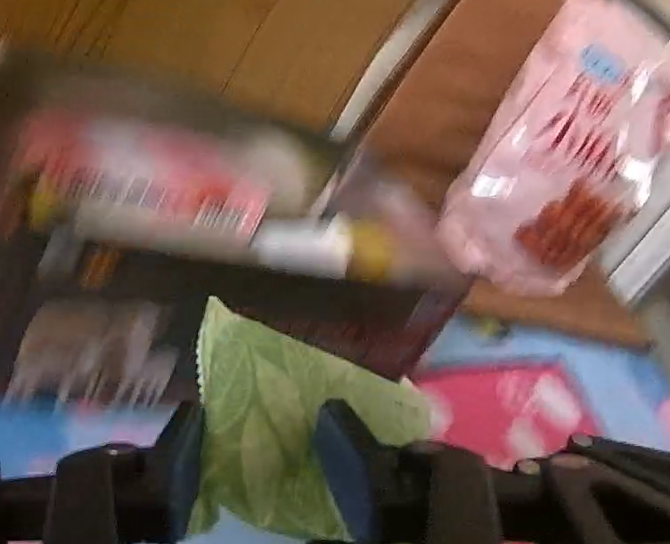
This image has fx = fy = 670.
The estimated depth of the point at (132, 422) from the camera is 23 cm.
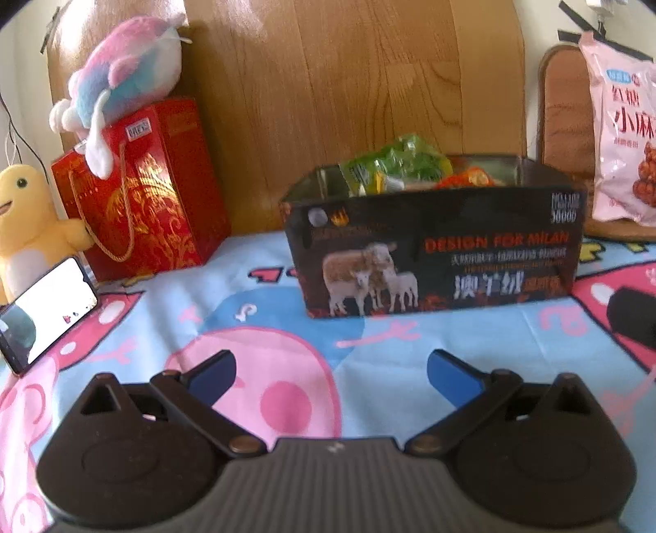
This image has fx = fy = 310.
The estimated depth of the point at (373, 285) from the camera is 19 cm.
